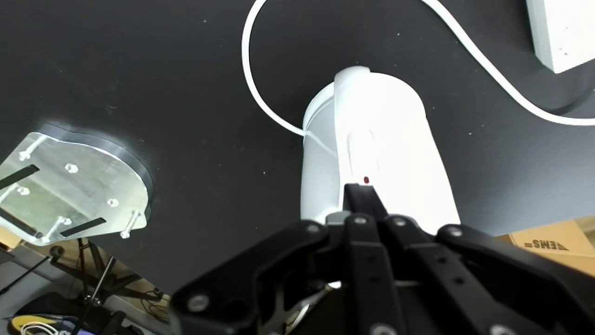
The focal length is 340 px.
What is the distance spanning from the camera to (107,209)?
0.487 metres

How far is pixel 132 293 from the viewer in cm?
193.7

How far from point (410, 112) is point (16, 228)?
1.983 ft

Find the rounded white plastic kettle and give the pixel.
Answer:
(388, 146)

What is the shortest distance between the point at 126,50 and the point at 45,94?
0.123 metres

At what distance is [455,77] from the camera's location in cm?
34.7

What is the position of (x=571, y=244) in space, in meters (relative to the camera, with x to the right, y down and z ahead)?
(0.966, 0.265, 1.213)

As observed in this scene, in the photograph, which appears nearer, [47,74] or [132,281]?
[47,74]

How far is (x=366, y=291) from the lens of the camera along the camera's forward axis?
0.083m

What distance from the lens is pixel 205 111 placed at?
0.391 meters

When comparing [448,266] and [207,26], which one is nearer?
[448,266]

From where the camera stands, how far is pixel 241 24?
12.78 inches

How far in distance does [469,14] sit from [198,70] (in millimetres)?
266

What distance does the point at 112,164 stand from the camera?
16.93 inches

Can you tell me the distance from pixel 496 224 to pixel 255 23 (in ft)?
1.402

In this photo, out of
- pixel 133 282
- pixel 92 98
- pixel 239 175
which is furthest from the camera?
pixel 133 282

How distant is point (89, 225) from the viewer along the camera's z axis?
51.3cm

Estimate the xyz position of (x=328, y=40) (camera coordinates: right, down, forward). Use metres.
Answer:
(0.029, -0.125, 0.329)
